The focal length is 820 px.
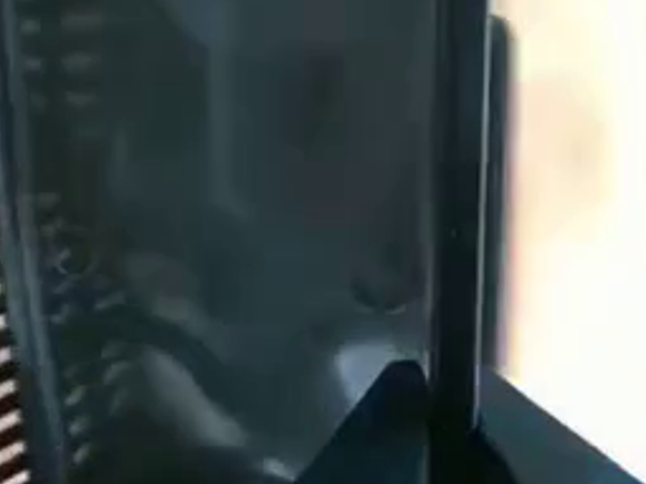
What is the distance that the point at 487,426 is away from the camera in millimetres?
83

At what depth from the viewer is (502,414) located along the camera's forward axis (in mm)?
86

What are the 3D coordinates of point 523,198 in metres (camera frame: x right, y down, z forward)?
(0.068, -0.014, 0.275)

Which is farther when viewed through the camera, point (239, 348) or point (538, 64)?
point (538, 64)

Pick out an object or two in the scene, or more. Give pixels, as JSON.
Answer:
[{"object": "black basket", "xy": [462, 178]}]

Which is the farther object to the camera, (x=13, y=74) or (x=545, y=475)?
(x=13, y=74)

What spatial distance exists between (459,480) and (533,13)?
217 mm

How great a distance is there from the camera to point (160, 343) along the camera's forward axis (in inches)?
8.29

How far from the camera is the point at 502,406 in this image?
0.088m

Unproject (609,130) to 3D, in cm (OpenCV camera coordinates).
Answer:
(9.7, -3.8, 27.6)

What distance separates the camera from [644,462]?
0.938ft

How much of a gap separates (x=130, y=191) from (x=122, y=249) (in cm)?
1.5

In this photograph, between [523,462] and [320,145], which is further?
[320,145]

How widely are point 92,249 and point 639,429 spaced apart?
0.196 m

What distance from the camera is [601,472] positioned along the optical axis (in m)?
0.072

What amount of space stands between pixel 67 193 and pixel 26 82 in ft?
0.094

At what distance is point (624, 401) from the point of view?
0.929ft

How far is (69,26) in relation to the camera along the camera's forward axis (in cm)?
20.0
